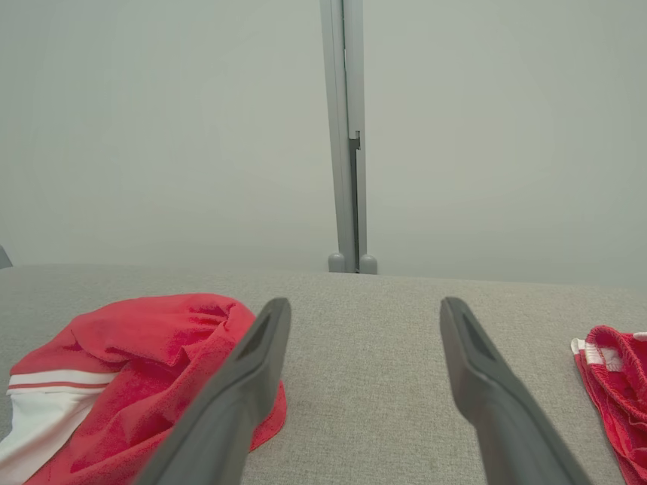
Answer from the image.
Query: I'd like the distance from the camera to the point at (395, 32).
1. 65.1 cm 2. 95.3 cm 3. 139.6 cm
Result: 1
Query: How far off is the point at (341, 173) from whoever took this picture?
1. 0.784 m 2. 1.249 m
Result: 1
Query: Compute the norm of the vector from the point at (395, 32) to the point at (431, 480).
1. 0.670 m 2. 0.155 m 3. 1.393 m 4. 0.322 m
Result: 1
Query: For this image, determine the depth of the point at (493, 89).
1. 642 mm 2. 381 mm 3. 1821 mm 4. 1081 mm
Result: 1
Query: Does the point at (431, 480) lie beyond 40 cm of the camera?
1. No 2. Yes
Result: 1
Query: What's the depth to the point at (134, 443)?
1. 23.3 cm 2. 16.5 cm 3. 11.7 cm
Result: 1
